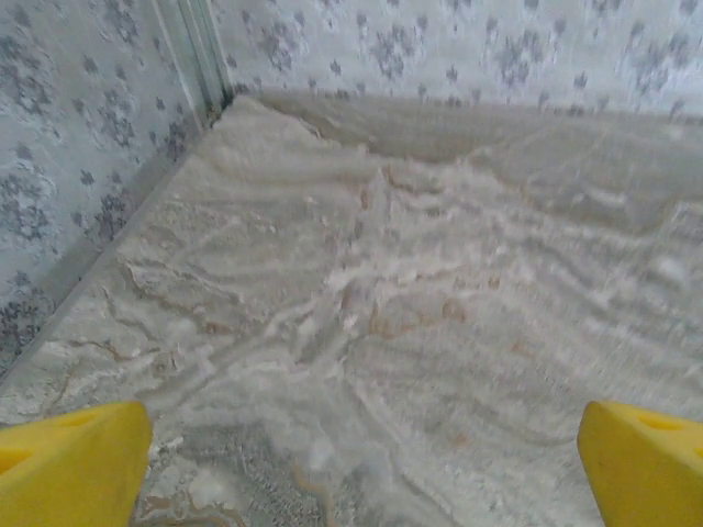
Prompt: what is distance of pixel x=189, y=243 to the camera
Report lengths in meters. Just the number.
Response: 0.304

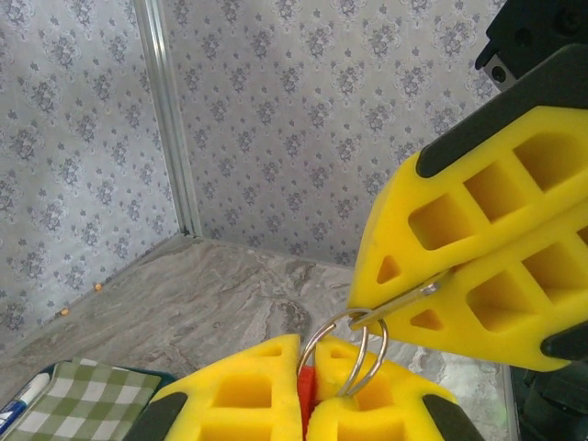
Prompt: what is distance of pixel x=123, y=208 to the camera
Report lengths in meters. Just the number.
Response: 0.774

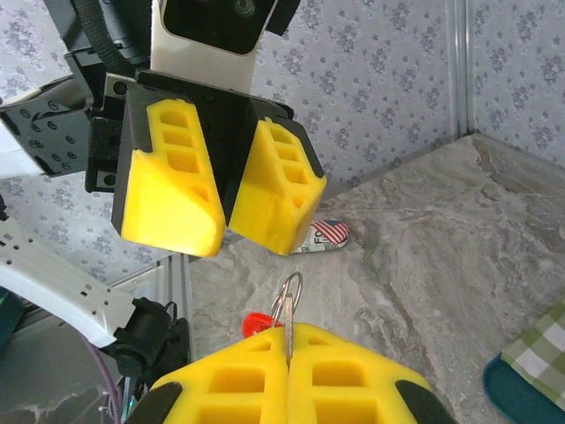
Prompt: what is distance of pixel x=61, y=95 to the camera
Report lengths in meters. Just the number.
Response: 0.240

